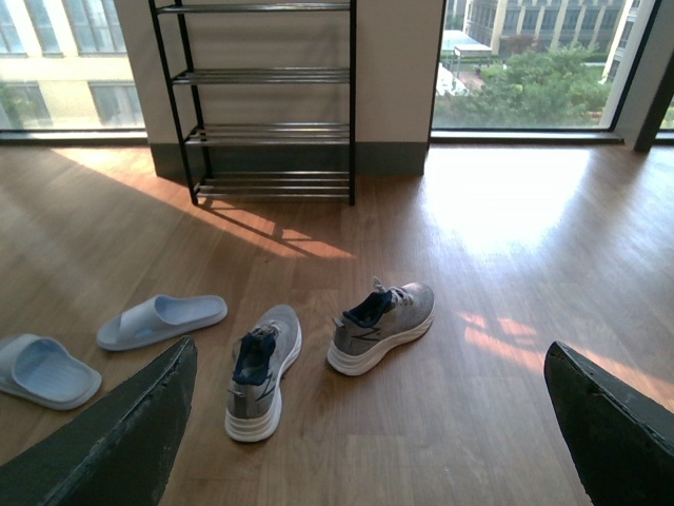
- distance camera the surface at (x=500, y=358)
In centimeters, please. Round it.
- 77 centimeters
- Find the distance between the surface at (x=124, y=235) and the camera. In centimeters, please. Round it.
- 114 centimeters
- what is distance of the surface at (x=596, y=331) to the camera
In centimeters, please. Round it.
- 82 centimeters
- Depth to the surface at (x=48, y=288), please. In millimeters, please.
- 946 millimeters
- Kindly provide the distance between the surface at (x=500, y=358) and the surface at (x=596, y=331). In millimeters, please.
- 223 millimeters
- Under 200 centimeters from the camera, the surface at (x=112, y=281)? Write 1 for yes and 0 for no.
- 1
